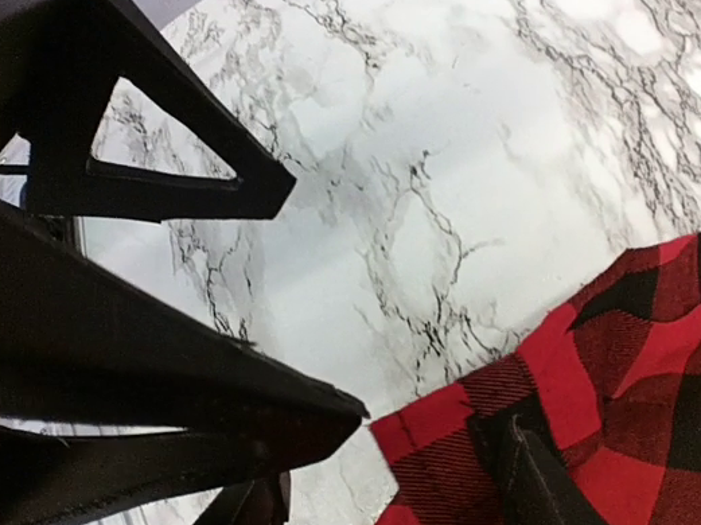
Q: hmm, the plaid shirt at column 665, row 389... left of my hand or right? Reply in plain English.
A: From the hand's current position, the plaid shirt at column 665, row 389 is to the right.
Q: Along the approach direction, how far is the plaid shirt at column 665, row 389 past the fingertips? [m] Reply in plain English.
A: Looking down the gripper's axis, the fingertips are behind the plaid shirt at column 665, row 389 by 0.039 meters.
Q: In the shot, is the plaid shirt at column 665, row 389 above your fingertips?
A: Yes.
